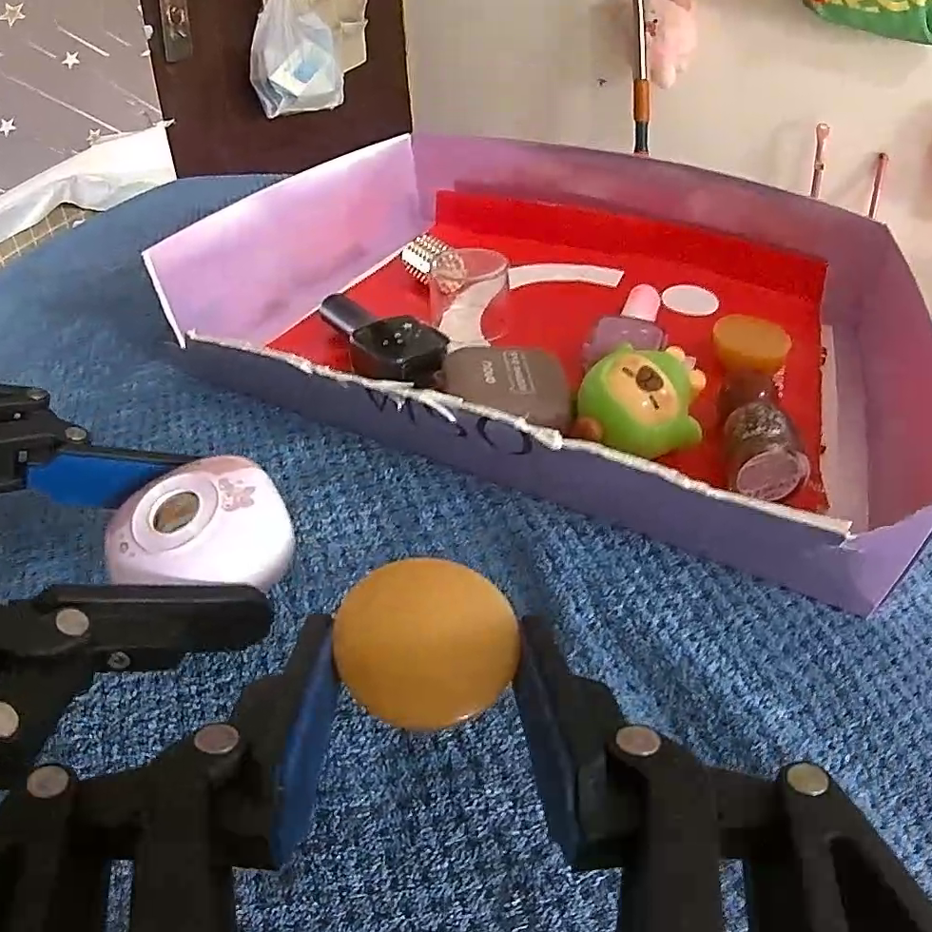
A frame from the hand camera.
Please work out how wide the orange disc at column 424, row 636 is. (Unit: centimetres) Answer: 3.6
